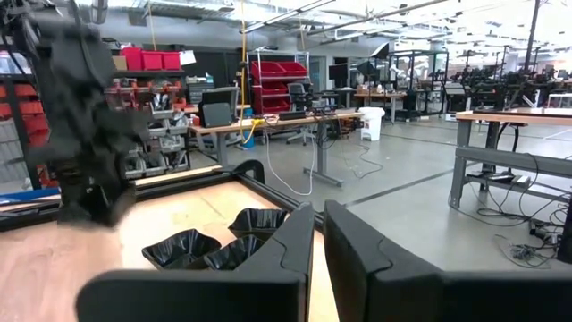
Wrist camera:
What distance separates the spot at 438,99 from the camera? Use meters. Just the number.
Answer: 5.49
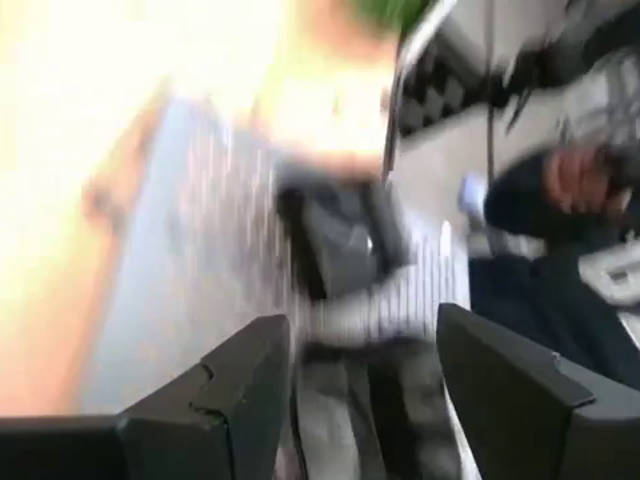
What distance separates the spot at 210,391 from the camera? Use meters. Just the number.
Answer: 0.06
